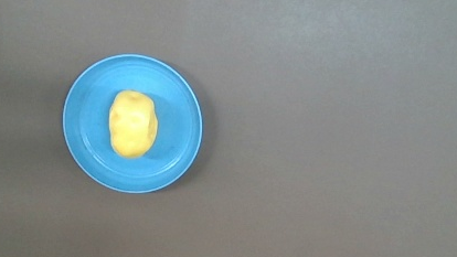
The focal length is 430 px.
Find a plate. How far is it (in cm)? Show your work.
Location: (142, 74)
Edge pixels: (63, 123), (201, 123)
Span in the image = 201 − 63 = 138 px
Real span ≈ 19.7 cm
Distance from the camera = focal length × real span / span in the image = 430 × 19.7 / 138 = 61.4 cm
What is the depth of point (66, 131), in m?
0.610
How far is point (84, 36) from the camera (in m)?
0.604
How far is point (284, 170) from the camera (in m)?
0.632
